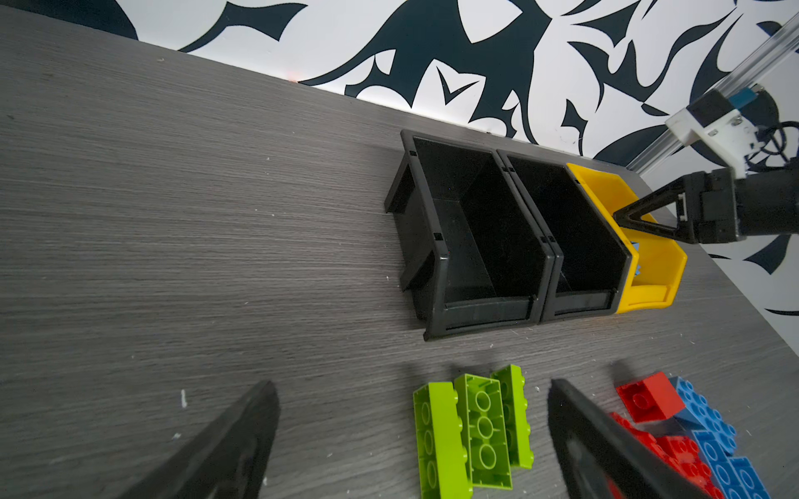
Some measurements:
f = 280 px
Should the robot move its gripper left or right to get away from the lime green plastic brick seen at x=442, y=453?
left
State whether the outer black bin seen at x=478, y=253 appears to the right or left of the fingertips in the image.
right
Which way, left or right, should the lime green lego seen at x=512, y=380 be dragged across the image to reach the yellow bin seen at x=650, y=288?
right
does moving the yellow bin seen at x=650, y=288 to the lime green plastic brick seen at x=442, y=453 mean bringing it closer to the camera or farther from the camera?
closer
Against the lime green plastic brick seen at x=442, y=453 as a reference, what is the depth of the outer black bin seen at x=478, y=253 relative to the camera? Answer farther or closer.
farther
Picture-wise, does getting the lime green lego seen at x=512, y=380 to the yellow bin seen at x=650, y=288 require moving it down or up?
up
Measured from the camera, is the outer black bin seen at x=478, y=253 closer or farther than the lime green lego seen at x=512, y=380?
farther
